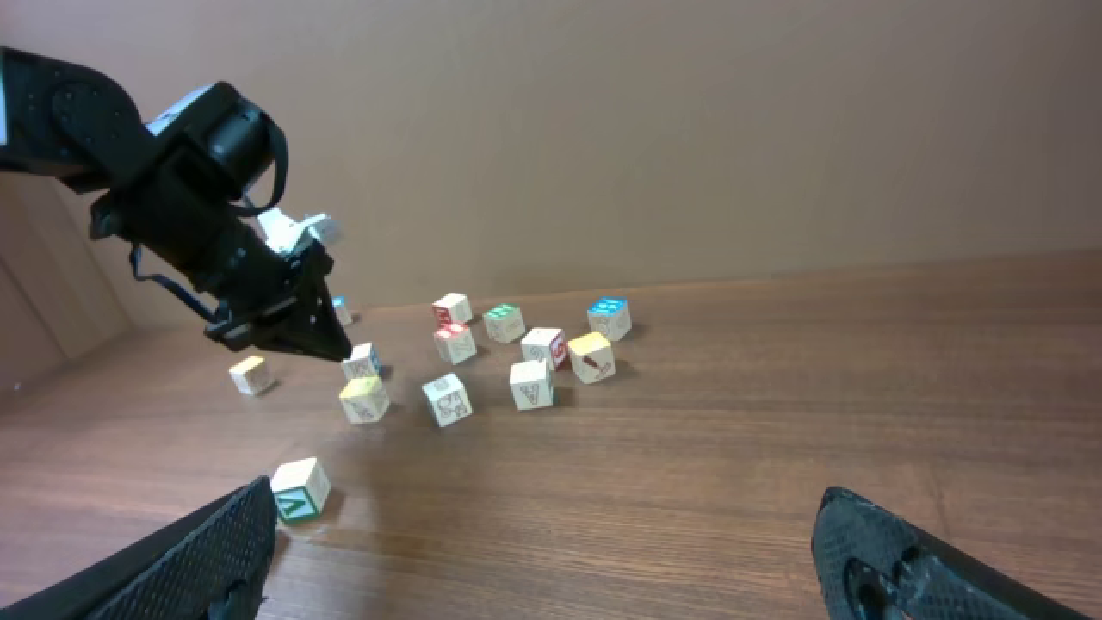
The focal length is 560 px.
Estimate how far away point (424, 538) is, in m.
0.35
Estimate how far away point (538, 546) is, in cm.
32.7
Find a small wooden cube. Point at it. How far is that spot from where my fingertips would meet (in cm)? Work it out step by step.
Where the fingertips would meet: at (544, 513), depth ≈ 9.5 cm
Small wooden cube: at (365, 402), depth ≈ 48.9 cm
Forward = object depth − fingertip depth = 48.9 − 9.5 = 39.4 cm
Right of the fingertips ≈ -15.7 cm
Down from the fingertips ≈ 4.8 cm
Distance = √(forward² + right² + down²) = √(39.4² + (-15.7)² + 4.8²) = 42.7 cm
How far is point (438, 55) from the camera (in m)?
0.58
